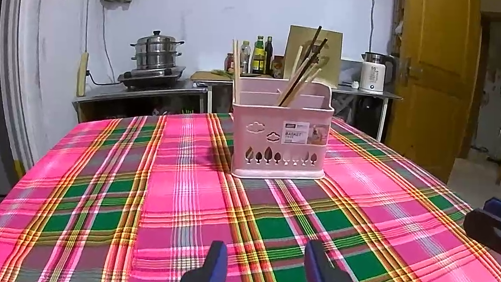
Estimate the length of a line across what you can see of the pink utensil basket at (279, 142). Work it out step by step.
Real size ≈ 13.6 cm
Opposite edges: (234, 127), (329, 129)
Size in pixels = √((329 - 234)² + (129 - 127)²) = 95 px
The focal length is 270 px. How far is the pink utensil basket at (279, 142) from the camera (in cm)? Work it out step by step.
Depth = focal length × real size / size in pixels = 270 × 13.6 / 95 = 38.7 cm
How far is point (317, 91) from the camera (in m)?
0.424
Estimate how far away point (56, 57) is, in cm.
84.2
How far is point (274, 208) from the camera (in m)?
0.325
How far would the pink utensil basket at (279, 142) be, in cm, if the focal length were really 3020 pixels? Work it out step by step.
Depth = focal length × real size / size in pixels = 3020 × 13.6 / 95 = 432.3 cm
